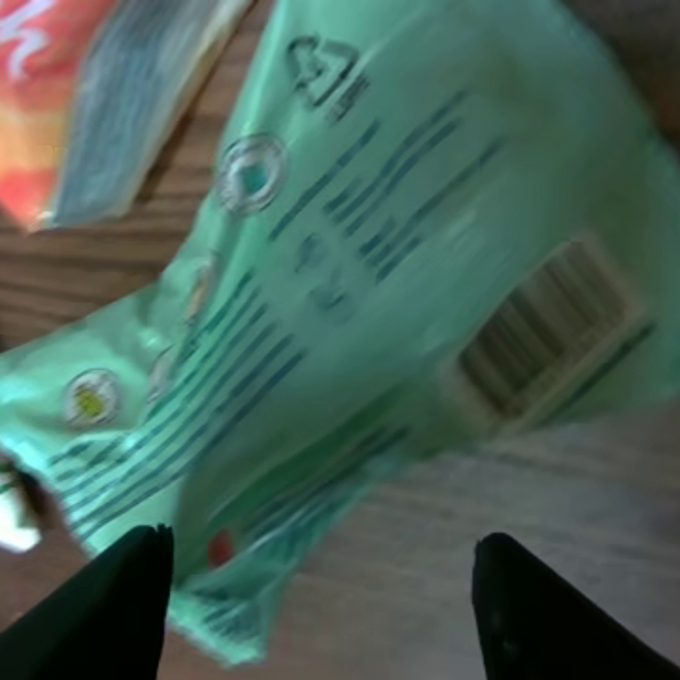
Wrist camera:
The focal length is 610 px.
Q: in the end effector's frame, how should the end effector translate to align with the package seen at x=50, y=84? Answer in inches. left by 1.6; up by 2.7
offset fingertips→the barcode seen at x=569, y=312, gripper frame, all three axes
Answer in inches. right by 1.3; up by 1.6; forward by 0.1
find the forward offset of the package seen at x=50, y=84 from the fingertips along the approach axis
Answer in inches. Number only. 1.0
